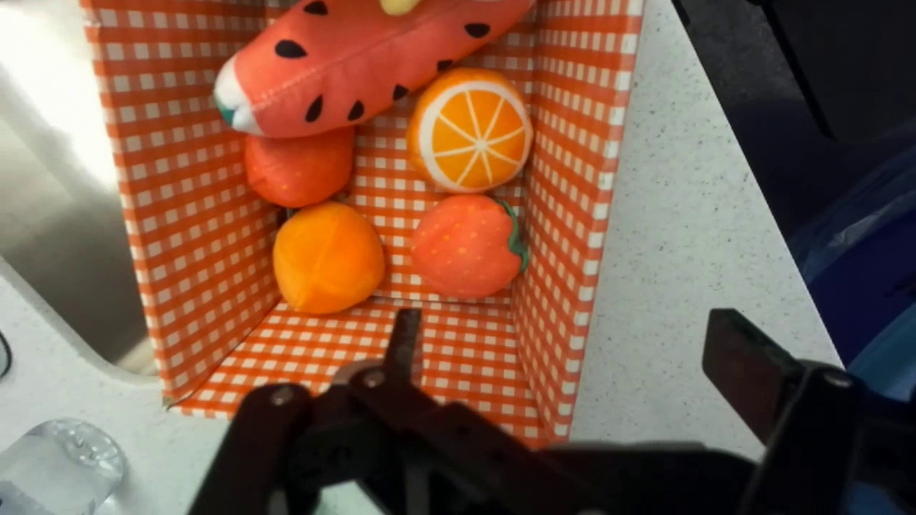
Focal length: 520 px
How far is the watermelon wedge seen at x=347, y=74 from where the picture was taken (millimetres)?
206 millimetres
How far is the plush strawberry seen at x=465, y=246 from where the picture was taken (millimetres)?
241 millimetres
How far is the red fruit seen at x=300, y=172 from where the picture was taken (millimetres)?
244 millimetres
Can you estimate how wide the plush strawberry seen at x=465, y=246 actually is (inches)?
2.1 inches
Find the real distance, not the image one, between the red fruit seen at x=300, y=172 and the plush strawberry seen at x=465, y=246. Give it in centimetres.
8.4 centimetres
